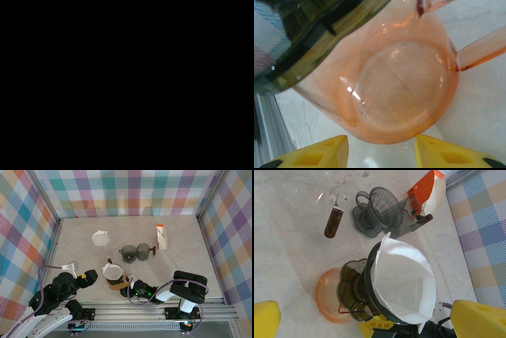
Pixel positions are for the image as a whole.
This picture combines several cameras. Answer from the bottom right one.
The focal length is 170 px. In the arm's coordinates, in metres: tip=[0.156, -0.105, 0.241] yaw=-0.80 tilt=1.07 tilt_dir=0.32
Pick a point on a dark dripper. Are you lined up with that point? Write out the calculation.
Dark dripper: pixel (357, 292)
Spot straight below the gripper: (269, 322)
Offset right in the picture: about 0.081 m
Offset up in the picture: about 0.036 m
Picture right, in the arm's axes = (cos(yaw), sin(yaw)) = (cos(-0.80), sin(-0.80)) = (0.697, -0.717)
Picture up, in the arm's axes = (-sin(yaw), cos(yaw)) = (0.717, 0.697)
Move = offset right * picture right + offset up * picture up = 0.081 * (0.697, -0.717) + 0.036 * (0.717, 0.697) = (0.082, -0.033) m
New position = tip + move = (0.156, -0.105) + (0.082, -0.033) = (0.238, -0.138) m
Length of the move = sqrt(0.082^2 + (-0.033)^2) = 0.088 m
Lined up (within 0.02 m)? 0.088 >= 0.02, so no
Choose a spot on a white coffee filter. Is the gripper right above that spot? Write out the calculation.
White coffee filter: pixel (403, 279)
Spot straight below the gripper: (269, 322)
Offset right in the picture: about 0.093 m
Offset up in the picture: about 0.040 m
Picture right, in the arm's axes = (cos(yaw), sin(yaw)) = (cos(-0.80), sin(-0.80)) = (0.697, -0.717)
Picture up, in the arm's axes = (-sin(yaw), cos(yaw)) = (0.717, 0.697)
Move = offset right * picture right + offset up * picture up = 0.093 * (0.697, -0.717) + 0.040 * (0.717, 0.697) = (0.094, -0.039) m
New position = tip + move = (0.156, -0.105) + (0.094, -0.039) = (0.250, -0.144) m
Length of the move = sqrt(0.094^2 + (-0.039)^2) = 0.102 m
Lined up (within 0.02 m)? 0.102 >= 0.02, so no
